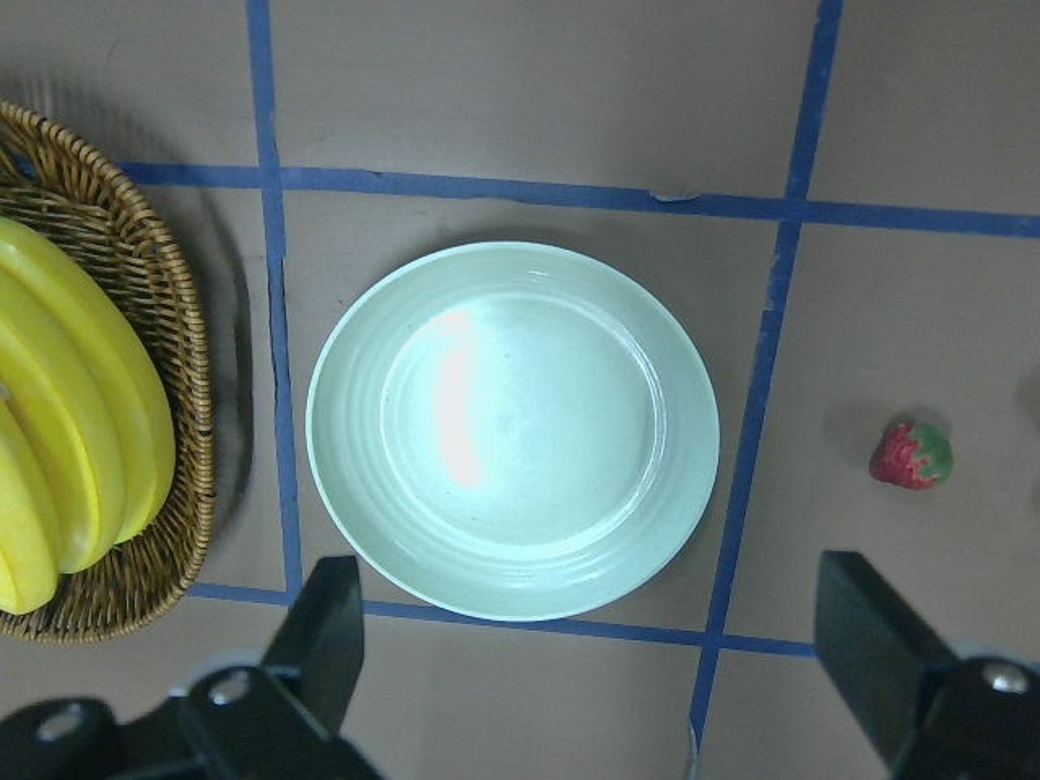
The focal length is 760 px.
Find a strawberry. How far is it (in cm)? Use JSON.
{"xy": [912, 459], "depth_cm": 34.7}
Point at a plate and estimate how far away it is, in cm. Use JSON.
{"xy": [514, 415], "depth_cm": 37.5}
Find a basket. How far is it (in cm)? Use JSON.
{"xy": [59, 187], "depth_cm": 34.8}
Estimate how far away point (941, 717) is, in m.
0.093
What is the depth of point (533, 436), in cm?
37.9
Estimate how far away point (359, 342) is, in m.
0.356
